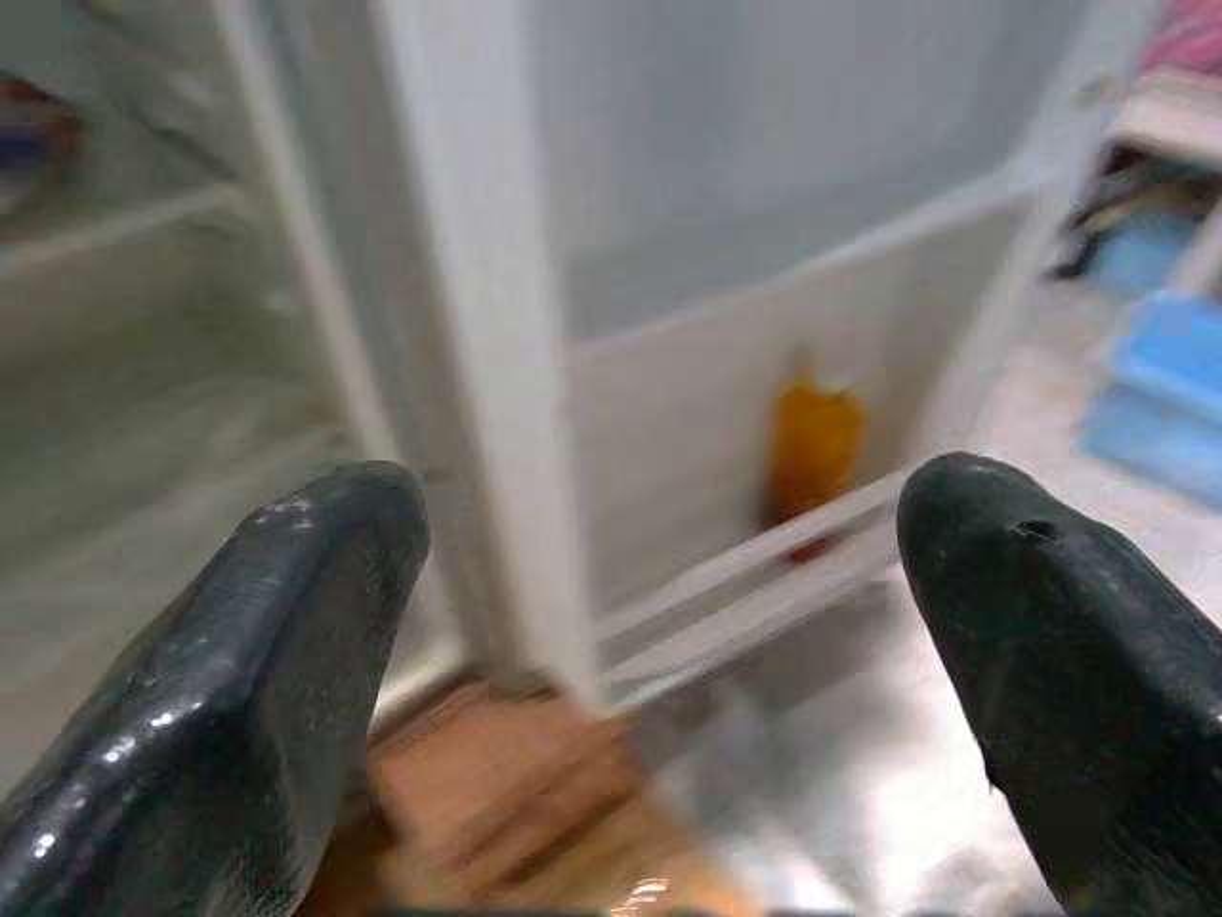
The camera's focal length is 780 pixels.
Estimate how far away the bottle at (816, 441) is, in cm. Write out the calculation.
True span ≈ 6.8 cm
Edges: (772, 438), (860, 445)
Span in the image = sqrt((860 - 772)^2 + (445 - 438)^2) = 88 px
Distance from the camera = focal length * true span / span in the image = 780 * 6.8 / 88 = 60.3 cm
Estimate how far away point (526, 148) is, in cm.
28.1
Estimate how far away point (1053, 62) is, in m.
0.420
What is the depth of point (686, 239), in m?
0.397
